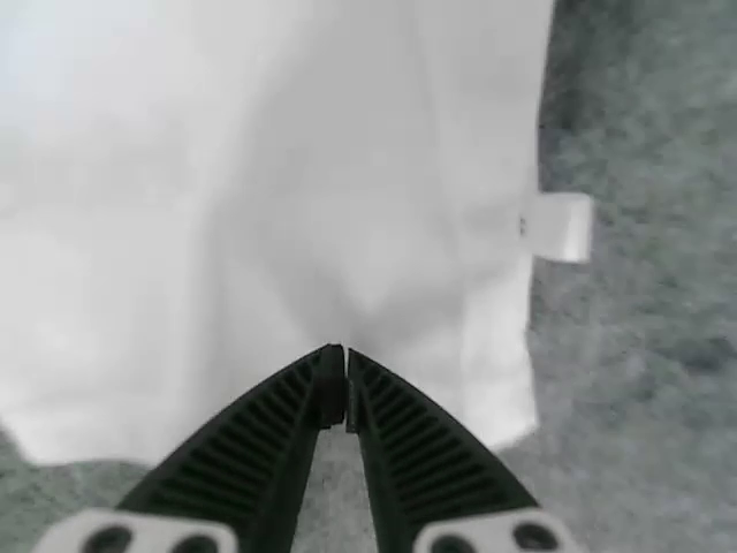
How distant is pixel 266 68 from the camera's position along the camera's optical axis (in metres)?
0.120

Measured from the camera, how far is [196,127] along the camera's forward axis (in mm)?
129

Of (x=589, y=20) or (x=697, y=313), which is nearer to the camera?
(x=589, y=20)

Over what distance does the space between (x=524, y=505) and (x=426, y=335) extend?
6.6cm

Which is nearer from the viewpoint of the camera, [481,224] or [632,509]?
[481,224]

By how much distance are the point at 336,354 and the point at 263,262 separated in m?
0.033

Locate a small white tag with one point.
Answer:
[561,226]

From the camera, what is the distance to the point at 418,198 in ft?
0.425

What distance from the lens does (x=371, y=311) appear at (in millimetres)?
142

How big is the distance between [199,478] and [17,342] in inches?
4.32

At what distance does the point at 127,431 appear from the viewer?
0.573 feet

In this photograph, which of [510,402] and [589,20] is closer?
[589,20]

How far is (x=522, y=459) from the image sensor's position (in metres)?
0.172

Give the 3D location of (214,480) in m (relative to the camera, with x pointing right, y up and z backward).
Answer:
(-0.027, -0.034, -0.086)

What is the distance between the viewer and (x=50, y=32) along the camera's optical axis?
0.383ft

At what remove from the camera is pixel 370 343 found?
0.482ft

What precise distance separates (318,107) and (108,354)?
0.096m

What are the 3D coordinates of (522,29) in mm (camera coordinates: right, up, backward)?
(32, 55, -115)
